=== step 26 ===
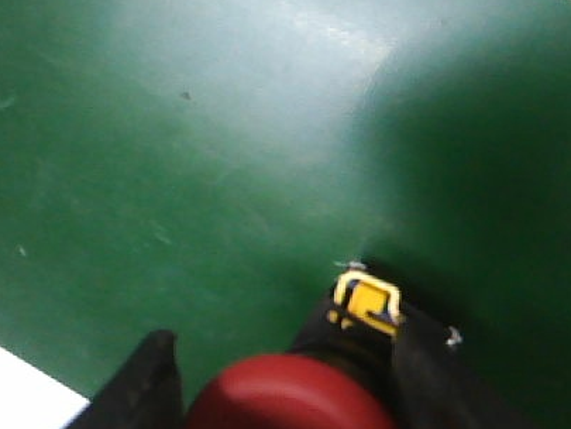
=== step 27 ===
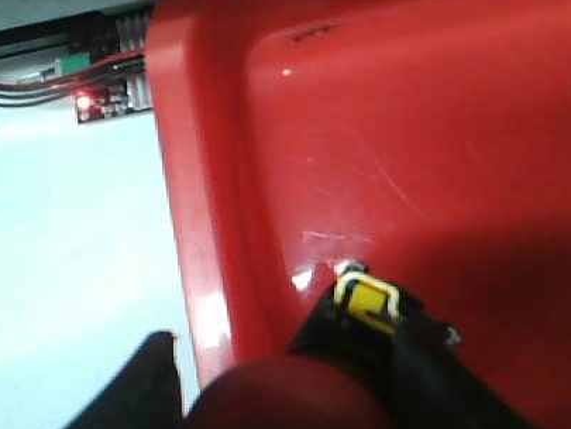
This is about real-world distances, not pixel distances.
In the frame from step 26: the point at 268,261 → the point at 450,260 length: 0.046 meters
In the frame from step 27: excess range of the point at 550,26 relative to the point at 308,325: 0.089 meters
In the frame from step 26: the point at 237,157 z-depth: 0.180 meters
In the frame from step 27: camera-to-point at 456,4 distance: 0.217 meters
